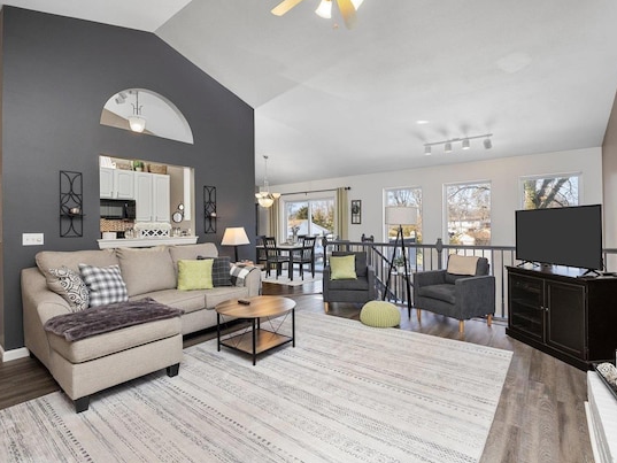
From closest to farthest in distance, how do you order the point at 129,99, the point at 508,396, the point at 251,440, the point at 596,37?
1. the point at 251,440
2. the point at 508,396
3. the point at 596,37
4. the point at 129,99

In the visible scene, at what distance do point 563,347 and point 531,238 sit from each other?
113 cm

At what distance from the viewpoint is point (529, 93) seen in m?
3.97

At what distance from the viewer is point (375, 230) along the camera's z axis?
25.4ft

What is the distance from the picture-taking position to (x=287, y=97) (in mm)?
4899

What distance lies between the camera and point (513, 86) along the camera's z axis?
3.87 m

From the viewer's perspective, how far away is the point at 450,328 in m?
3.76

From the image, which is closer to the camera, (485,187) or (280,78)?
(280,78)

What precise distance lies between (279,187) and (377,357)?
7538mm

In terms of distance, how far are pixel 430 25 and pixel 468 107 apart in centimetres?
165

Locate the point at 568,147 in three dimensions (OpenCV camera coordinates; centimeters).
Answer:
(433, -140, 527)

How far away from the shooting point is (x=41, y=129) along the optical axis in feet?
10.6

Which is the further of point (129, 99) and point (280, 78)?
point (129, 99)

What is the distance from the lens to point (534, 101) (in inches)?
162

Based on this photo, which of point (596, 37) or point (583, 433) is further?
point (596, 37)

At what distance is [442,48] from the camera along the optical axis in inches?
134

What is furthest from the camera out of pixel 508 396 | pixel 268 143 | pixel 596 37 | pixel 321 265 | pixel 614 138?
pixel 321 265

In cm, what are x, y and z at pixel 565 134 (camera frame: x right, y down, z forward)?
(397, -149, 487)

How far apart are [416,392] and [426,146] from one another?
4454 millimetres

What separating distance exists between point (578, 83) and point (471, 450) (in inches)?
165

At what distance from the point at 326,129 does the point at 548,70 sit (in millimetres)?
3294

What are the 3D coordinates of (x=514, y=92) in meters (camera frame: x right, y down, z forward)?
(2.59, -1.75, 3.97)

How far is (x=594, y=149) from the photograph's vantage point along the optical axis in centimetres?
518
